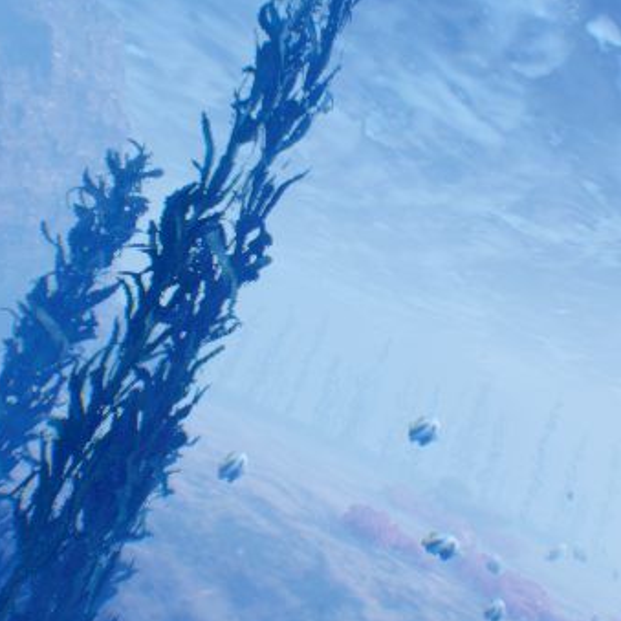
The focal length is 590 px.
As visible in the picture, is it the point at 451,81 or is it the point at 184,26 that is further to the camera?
the point at 184,26

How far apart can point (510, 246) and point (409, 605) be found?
1919cm

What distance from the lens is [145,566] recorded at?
10.1 meters

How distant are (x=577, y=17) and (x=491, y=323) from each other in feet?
114

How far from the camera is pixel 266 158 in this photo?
21.9 feet

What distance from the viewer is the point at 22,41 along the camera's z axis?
18.4 m

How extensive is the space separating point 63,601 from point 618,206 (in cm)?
1963

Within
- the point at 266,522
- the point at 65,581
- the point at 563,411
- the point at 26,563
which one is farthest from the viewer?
the point at 563,411

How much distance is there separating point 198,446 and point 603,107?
1576 centimetres

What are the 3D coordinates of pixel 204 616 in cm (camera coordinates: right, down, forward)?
(-154, 452, 959)

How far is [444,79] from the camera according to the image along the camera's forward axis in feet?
54.0

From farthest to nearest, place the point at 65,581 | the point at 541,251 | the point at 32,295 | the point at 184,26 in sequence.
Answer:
the point at 541,251, the point at 184,26, the point at 32,295, the point at 65,581

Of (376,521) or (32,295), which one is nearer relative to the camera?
(32,295)

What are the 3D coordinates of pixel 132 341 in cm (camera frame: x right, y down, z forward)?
(-155, 24, 541)

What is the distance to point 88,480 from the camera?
5.38m

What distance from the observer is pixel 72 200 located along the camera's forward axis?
21.8 m

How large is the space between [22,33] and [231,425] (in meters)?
18.2

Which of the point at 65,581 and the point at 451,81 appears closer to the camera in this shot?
the point at 65,581

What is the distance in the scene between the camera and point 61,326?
7.94m

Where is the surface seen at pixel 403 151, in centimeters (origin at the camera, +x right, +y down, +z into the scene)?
(373, -635, 2226)

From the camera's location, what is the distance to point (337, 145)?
80.3 ft

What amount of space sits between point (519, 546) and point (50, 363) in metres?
24.0

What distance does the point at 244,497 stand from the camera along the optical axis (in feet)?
50.5
